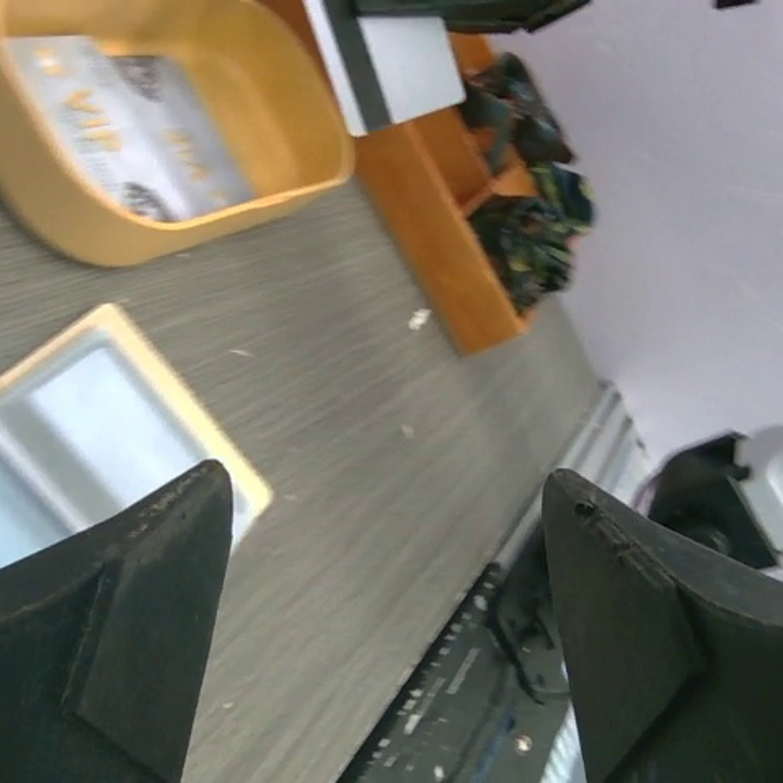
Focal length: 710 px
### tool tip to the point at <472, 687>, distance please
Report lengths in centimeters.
approx. 27.3 centimetres

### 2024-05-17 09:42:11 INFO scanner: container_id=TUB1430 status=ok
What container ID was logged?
The logged container ID is TUB1430.

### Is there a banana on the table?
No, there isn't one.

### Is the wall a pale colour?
Yes, the wall is a pale, slightly purple white.

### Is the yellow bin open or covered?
The yellow bin is open at the top.

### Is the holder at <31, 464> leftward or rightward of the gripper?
left

